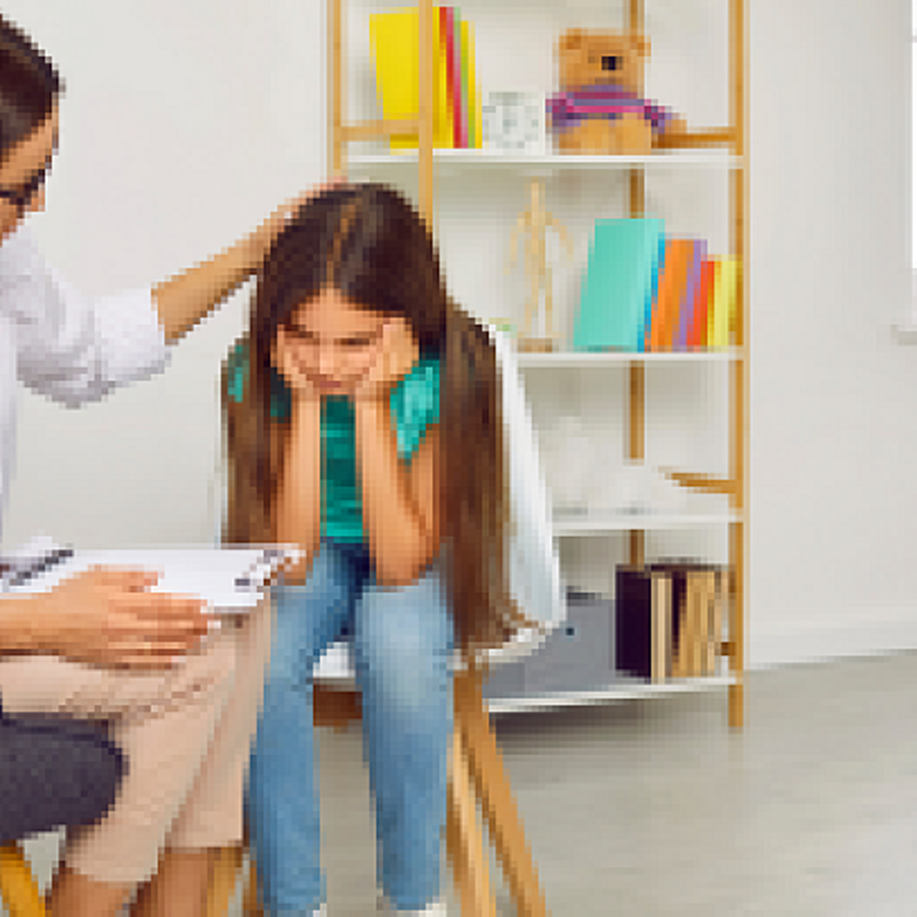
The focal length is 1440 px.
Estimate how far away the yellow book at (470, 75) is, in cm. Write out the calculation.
Edge pixels: (467, 20), (476, 148)
True span ≈ 24.2 cm
Span in the image = √((476 − 467)² + (148 − 20)²) = 128 px
Depth = focal length × true span ÷ span in the image = 1440 × 24.2 ÷ 128 = 272.2 cm
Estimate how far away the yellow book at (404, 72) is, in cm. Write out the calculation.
Edge pixels: (409, 8), (409, 149)
True span ≈ 26.4 cm
Span in the image = 149 − 8 = 141 px
Depth = focal length × true span ÷ span in the image = 1440 × 26.4 ÷ 141 = 269.6 cm
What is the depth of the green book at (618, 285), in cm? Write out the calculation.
Edge pixels: (629, 218), (607, 351)
True span ≈ 26.6 cm
Span in the image = √((629 − 607)² + (351 − 218)²) = 135 px
Depth = focal length × true span ÷ span in the image = 1440 × 26.6 ÷ 135 = 283.7 cm
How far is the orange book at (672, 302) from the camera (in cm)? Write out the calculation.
Edge pixels: (674, 238), (664, 351)
True span ≈ 22.6 cm
Span in the image = √((674 − 664)² + (351 − 238)²) = 113 px
Depth = focal length × true span ÷ span in the image = 1440 × 22.6 ÷ 113 = 288.0 cm
